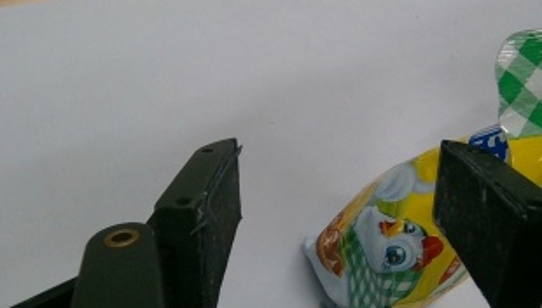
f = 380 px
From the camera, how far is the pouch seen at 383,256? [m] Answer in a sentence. The pouch seen at 383,256 sits 0.169 m from the camera.
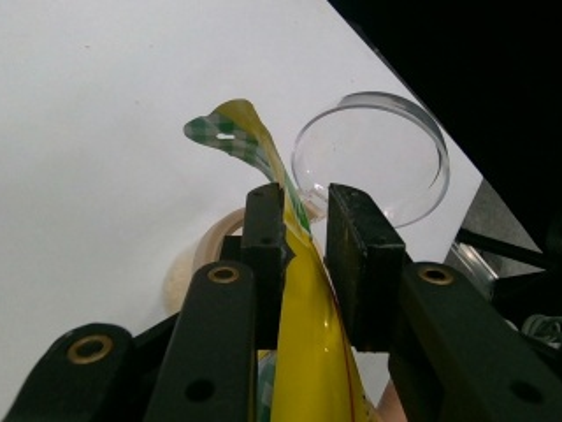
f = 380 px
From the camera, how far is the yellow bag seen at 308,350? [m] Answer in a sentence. The yellow bag seen at 308,350 sits 0.078 m from the camera.
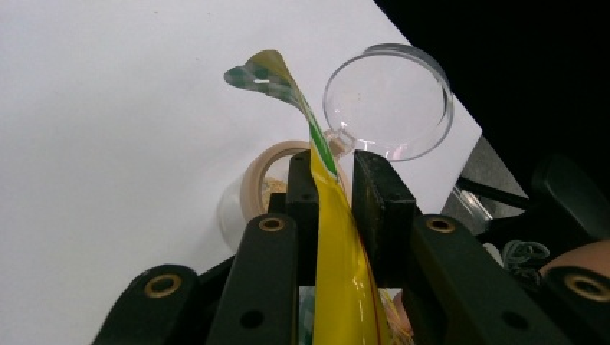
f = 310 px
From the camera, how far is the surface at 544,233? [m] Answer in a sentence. The surface at 544,233 sits 0.397 m from the camera.
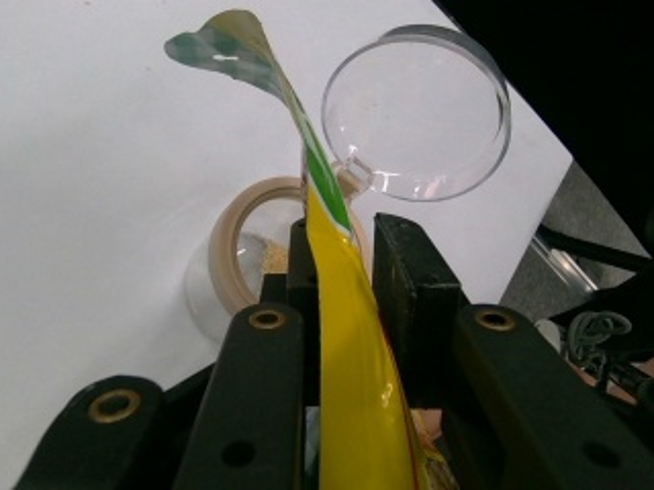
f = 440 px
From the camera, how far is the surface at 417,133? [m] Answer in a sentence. The surface at 417,133 sits 0.197 m from the camera.
